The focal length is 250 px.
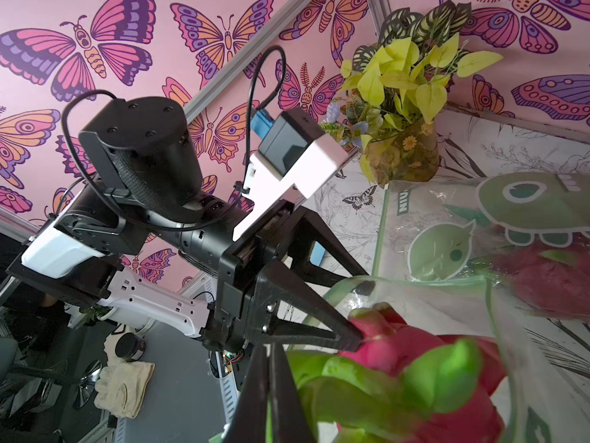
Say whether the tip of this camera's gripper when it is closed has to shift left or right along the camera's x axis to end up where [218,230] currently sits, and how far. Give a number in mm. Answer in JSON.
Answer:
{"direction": "left", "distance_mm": 53}

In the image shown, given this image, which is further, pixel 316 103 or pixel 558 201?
pixel 316 103

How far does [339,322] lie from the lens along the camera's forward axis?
6.48 inches

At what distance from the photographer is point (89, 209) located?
0.20 m

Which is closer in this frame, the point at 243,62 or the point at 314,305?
the point at 314,305

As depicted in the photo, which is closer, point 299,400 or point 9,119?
point 299,400

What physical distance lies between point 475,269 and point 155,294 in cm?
53.7

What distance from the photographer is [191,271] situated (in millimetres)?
846

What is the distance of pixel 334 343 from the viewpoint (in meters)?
0.17

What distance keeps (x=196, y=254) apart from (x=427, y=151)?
0.53 meters

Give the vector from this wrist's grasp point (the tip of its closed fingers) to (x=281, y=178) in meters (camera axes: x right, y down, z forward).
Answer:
(0.001, -0.075, 0.066)

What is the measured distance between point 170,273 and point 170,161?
0.77 meters

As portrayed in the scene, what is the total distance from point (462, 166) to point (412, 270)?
276mm

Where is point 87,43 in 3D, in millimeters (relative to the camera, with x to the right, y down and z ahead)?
(-426, -341, 458)

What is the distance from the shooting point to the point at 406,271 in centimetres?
46.6

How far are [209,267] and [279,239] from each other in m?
0.07

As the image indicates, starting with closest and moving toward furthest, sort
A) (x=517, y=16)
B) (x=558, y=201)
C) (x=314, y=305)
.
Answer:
(x=314, y=305) < (x=558, y=201) < (x=517, y=16)

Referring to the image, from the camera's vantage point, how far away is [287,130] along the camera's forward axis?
0.14 meters

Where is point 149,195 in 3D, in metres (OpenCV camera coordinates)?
(-0.106, -0.018, 0.169)

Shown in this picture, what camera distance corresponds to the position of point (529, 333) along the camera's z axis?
39.2 centimetres

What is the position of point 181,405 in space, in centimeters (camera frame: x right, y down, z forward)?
(-28.5, 42.9, 60.0)

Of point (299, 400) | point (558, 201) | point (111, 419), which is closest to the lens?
point (299, 400)

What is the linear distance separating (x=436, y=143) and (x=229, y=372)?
0.67 m

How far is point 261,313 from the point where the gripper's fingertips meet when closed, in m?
0.08

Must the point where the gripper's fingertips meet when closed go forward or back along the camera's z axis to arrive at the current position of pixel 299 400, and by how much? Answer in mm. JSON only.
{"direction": "back", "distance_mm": 27}

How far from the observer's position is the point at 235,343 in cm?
57.3

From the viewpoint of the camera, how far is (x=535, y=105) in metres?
0.55
